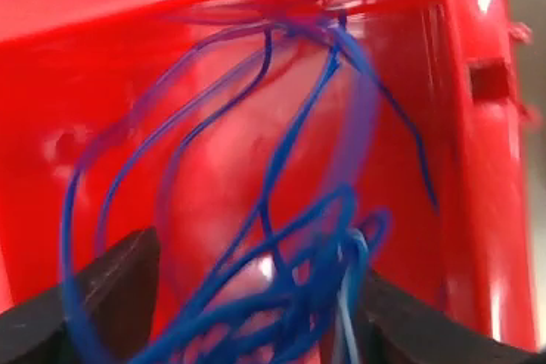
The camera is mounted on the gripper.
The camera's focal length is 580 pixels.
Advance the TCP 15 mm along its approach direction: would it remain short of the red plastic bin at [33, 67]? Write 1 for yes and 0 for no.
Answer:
1
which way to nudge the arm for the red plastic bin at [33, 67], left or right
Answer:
It's left for the red plastic bin at [33, 67].
